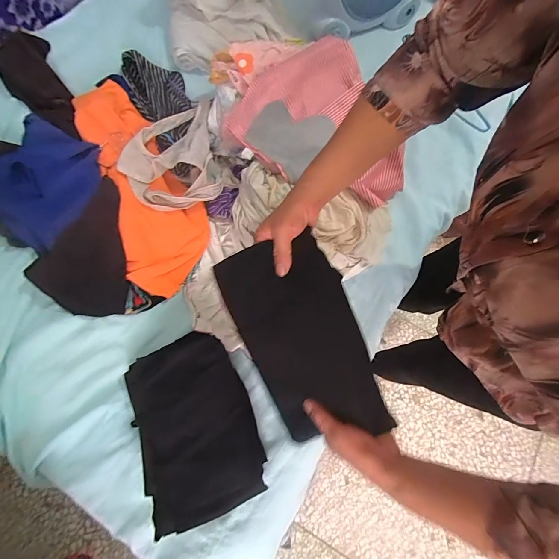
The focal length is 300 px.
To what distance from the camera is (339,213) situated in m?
0.67

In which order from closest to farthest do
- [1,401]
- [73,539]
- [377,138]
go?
[377,138] → [1,401] → [73,539]

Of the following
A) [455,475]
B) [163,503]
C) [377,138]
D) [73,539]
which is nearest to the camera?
[455,475]

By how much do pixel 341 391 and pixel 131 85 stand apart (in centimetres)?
84.3

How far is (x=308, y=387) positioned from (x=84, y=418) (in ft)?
1.44

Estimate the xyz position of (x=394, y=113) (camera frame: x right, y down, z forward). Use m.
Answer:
(0.134, -0.194, 0.356)

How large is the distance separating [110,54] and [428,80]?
37.60 inches

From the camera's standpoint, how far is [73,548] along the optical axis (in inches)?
38.54

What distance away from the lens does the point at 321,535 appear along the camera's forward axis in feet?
3.35

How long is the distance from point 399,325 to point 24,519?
147.1cm

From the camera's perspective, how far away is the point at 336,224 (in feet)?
2.22

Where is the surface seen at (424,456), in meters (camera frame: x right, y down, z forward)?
(0.531, 0.647, 1.114)

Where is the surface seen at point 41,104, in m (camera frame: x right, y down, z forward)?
(-0.592, -0.436, 0.759)

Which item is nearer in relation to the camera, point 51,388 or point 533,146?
point 533,146

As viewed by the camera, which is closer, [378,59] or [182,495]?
[182,495]

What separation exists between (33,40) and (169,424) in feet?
3.26

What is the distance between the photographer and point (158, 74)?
77.8 centimetres

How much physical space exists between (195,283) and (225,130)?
1.124 ft

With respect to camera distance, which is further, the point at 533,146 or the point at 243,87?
the point at 243,87

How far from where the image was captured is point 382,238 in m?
0.69

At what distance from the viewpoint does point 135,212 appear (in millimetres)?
696

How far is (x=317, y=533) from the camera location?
102.3cm

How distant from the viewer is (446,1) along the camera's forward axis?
0.30 m
